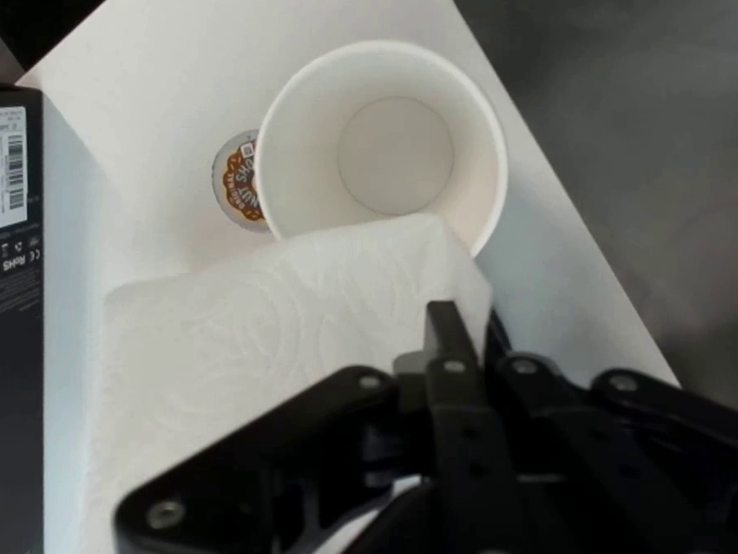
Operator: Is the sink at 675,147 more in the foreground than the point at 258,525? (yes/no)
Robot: no
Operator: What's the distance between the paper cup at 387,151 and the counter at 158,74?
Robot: roughly 13.5 centimeters
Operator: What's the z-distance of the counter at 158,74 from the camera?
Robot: roughly 33.0 centimeters
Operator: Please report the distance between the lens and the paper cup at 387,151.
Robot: roughly 32.2 centimeters
